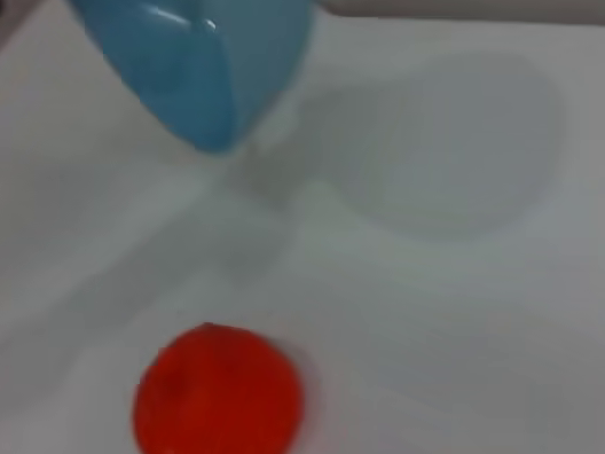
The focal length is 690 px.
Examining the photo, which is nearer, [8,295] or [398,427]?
[398,427]

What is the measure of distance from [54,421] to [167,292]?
10.0 cm

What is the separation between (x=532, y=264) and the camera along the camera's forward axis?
0.339m

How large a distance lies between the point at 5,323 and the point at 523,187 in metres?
0.362

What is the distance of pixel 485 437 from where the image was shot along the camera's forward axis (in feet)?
0.996

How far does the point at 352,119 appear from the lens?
45.2cm

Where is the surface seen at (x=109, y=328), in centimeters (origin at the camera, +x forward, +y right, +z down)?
(44.6, -12.3, 6.5)

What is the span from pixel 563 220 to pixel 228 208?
212mm

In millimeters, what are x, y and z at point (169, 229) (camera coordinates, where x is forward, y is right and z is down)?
(475, -91, 2)

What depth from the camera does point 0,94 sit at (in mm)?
703

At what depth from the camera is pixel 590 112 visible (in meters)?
0.372

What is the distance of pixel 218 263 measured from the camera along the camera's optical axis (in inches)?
17.13

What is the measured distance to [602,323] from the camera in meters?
0.308

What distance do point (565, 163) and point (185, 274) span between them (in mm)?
236

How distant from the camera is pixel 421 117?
16.77 inches

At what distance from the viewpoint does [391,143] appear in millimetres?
425

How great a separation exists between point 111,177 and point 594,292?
0.364m

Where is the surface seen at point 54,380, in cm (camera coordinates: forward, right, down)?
(44.3, -15.6, 9.6)

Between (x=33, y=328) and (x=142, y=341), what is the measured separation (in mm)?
101

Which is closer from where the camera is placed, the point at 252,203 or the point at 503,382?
the point at 503,382

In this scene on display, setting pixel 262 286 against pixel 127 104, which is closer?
pixel 262 286
